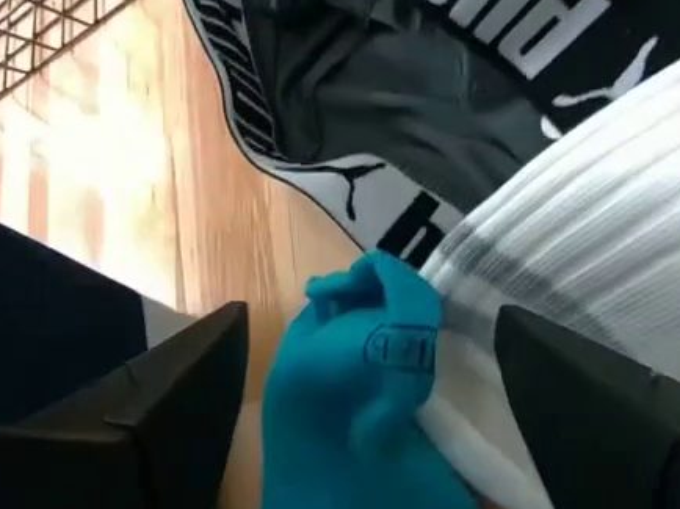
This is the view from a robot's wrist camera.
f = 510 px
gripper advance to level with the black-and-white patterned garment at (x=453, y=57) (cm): 5.8
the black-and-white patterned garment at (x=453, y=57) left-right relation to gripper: right
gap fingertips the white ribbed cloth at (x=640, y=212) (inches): 2.4
